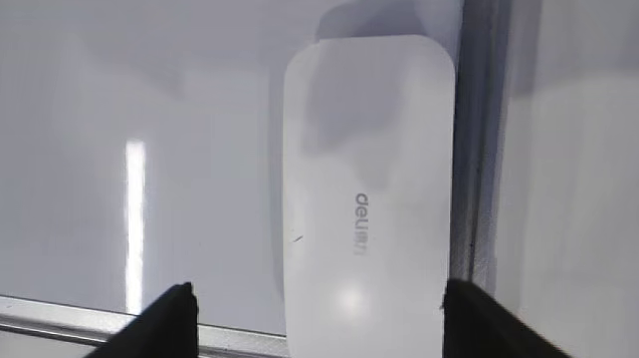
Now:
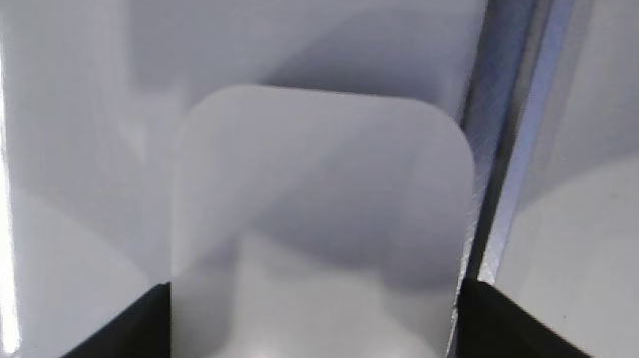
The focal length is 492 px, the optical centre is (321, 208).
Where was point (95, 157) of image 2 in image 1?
[239, 115]
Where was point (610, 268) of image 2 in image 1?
[596, 168]
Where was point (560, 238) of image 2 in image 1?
[551, 147]
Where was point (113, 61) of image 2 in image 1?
[251, 56]
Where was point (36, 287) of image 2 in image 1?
[200, 205]
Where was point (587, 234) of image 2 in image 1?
[571, 142]
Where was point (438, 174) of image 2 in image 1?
[434, 75]
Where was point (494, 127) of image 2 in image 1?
[485, 67]
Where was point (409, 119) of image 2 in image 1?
[414, 46]
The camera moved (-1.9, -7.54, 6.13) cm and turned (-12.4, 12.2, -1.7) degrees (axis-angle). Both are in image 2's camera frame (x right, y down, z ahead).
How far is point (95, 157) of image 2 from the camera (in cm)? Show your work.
In image 1: (239, 115)
Lens distortion: small
Corrected for the turn = (239, 115) rotated by (12.4, -12.2, 1.7) degrees = (120, -17)
Disparity in y = -17 − 157 = -174 px
Pixels from centre = -17 − 208 = -225 px
Depth = (focal length × move down − pixels from centre × move ahead) ÷ disparity = (492 × (-7.54) − (-225) × 6.13) ÷ (-174) = (-3709.68 − (-1379.25)) ÷ (-174) = -2330.43 ÷ (-174) = 13.4 cm
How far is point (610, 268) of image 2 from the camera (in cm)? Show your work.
In image 1: (596, 168)
Lens distortion: small
Corrected for the turn = (596, 168) rotated by (12.4, -12.2, 1.7) degrees = (481, 72)
Disparity in y = 72 − 268 = -196 px
Pixels from centre = 72 − 208 = -136 px
Depth = (focal length × move down − pixels from centre × move ahead) ÷ disparity = (492 × (-7.54) − (-136) × 6.13) ÷ (-196) = (-3709.68 − (-833.68)) ÷ (-196) = -2876 ÷ (-196) = 14.7 cm
